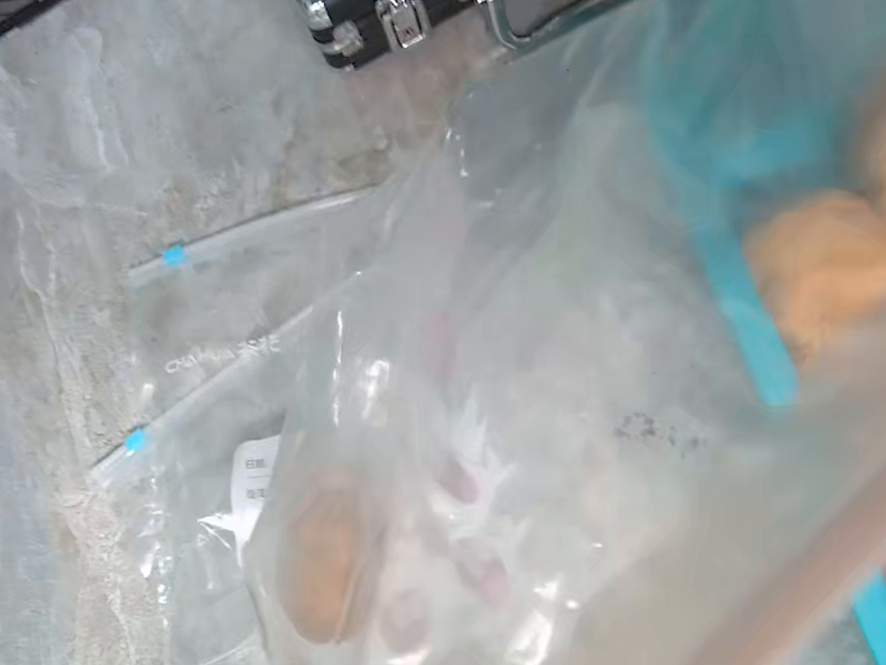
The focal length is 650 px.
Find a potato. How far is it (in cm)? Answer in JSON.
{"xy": [828, 261], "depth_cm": 29.3}
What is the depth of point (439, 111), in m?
0.401
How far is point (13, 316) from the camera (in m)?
0.478
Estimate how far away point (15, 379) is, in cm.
47.3
